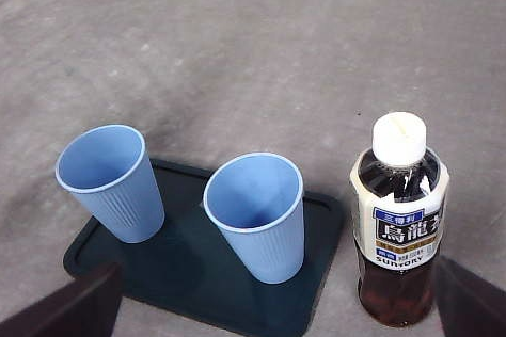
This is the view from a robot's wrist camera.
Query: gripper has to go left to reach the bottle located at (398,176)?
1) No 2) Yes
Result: 1
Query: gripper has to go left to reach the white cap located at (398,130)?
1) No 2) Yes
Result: 1
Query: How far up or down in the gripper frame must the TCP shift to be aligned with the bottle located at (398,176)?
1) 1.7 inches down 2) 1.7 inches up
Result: 1
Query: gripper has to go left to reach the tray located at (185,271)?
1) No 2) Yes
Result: 2
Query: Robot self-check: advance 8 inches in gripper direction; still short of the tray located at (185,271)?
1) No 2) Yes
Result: 2
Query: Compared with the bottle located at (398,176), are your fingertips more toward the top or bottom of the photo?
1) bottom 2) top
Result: 1
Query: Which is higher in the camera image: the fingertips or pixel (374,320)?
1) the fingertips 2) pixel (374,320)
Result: 1
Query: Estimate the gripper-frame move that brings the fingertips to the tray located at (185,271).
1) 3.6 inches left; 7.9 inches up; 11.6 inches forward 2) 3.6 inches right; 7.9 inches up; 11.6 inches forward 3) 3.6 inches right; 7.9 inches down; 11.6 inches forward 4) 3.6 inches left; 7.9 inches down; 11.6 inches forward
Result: 4
